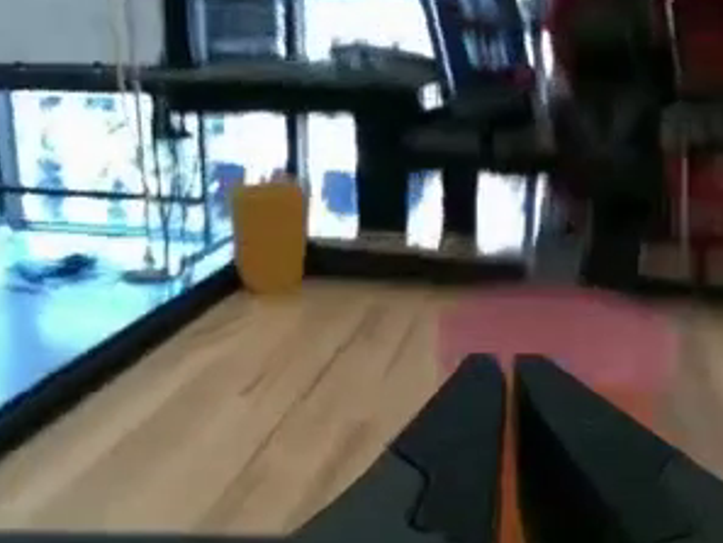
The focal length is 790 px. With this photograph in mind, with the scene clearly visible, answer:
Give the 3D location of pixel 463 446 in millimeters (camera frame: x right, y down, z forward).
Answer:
(10, 17, 75)

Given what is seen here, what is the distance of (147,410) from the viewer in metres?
0.509

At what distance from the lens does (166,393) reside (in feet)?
1.733

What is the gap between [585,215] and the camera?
63.6 cm

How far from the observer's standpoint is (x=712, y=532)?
58mm

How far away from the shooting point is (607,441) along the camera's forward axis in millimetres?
75

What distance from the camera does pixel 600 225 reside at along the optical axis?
0.633 meters

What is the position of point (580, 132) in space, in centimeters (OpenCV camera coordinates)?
(17.9, -11.3, 62.8)

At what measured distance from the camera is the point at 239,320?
640 mm

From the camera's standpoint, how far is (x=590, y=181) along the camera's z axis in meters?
0.630

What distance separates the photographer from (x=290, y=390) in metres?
0.529
